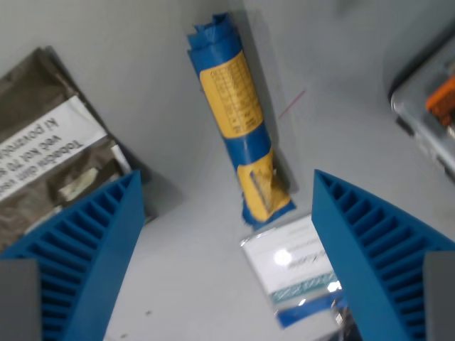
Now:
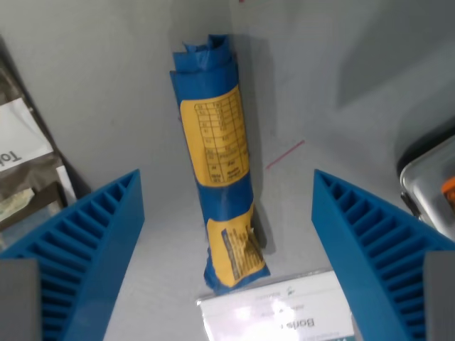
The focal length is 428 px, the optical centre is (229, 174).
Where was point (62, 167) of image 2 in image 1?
[116, 146]
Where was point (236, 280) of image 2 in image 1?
[268, 214]
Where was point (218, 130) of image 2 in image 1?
[232, 89]
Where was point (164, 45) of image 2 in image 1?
[179, 31]
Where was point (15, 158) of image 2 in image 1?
[79, 145]
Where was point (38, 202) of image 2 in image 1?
[101, 176]
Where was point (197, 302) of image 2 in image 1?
[242, 244]
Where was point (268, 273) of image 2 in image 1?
[294, 207]
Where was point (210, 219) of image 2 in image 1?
[239, 165]
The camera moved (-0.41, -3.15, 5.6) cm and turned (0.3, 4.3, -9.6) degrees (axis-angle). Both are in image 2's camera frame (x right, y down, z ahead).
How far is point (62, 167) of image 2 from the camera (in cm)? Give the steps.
Match in image 1: (116, 146)
Lens distortion: small
Corrected for the turn = (116, 146) rotated by (-0.3, -4.3, 9.6) degrees = (87, 126)
Shift in y = 126 − 167 = -41 px
Pixels from centre = 126 − 174 = -48 px
Depth = (focal length × move down − pixels from centre × move ahead) / shift = (428 × (-3.15) − (-48) × 5.6) / (-41) = (-1348.2 − (-268.8)) / (-41) = -1079.4 / (-41) = 26.3 cm
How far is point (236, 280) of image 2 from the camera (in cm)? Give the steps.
Match in image 1: (268, 214)
Lens distortion: small
Corrected for the turn = (268, 214) rotated by (-0.3, -4.3, 9.6) degrees = (229, 219)
Shift in y = 219 − 280 = -61 px
Pixels from centre = 219 − 174 = 45 px
Depth = (focal length × move down − pixels from centre × move ahead) / shift = (428 × (-3.15) − 45 × 5.6) / (-61) = (-1348.2 − 252) / (-61) = -1600.2 / (-61) = 26.2 cm
